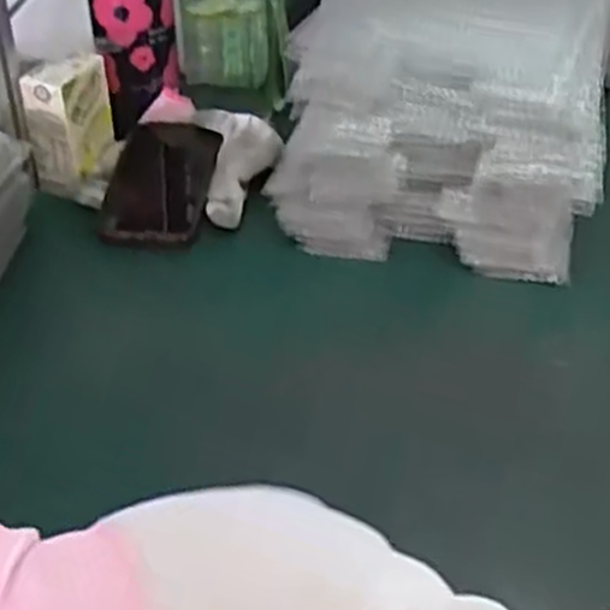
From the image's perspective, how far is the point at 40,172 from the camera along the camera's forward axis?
821 mm

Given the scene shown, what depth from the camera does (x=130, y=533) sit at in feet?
0.739

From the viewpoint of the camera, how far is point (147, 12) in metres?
0.834

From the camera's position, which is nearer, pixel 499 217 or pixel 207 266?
pixel 499 217

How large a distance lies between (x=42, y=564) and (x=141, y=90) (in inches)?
28.56

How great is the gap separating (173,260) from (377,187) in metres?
0.186

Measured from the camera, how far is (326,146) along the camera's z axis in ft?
2.247

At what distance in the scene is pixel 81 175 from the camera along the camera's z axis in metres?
0.817

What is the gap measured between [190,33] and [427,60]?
10.86 inches

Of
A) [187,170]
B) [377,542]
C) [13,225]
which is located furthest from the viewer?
[187,170]

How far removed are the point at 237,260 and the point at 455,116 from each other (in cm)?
21.7

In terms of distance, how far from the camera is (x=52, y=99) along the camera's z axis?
30.69 inches

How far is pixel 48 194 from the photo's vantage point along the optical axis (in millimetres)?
797

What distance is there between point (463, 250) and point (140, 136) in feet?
1.188

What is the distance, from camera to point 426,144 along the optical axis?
2.251ft

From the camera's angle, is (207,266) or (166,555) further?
(207,266)

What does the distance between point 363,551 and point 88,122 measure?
0.639m

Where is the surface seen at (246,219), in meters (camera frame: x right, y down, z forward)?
(-0.049, -0.071, 0.798)

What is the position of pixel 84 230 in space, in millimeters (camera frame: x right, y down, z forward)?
(-178, -60, 775)

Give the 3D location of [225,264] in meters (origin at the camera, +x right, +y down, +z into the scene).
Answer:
(-0.065, -0.033, 0.783)

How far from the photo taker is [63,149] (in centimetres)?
80.3

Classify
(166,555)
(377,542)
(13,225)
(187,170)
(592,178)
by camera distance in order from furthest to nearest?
(187,170) > (13,225) > (592,178) > (377,542) > (166,555)
